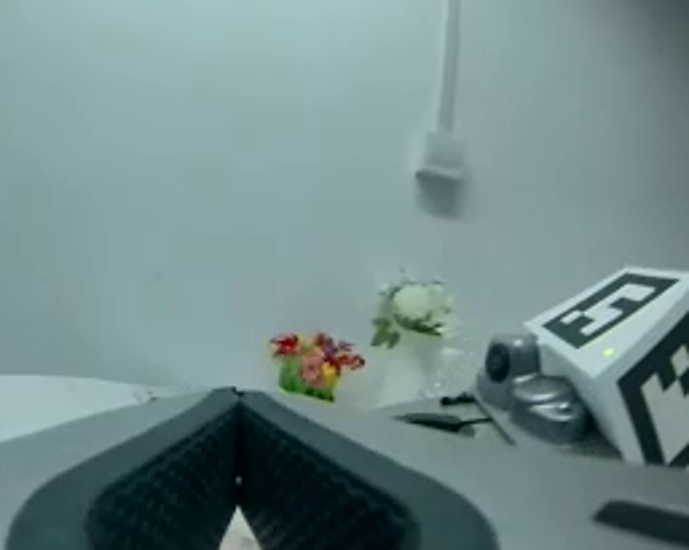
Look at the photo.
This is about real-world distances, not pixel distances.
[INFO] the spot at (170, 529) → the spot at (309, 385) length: 66 cm
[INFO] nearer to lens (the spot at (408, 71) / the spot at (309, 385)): the spot at (309, 385)
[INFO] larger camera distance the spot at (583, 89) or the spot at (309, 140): the spot at (583, 89)
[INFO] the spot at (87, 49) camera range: 67 cm
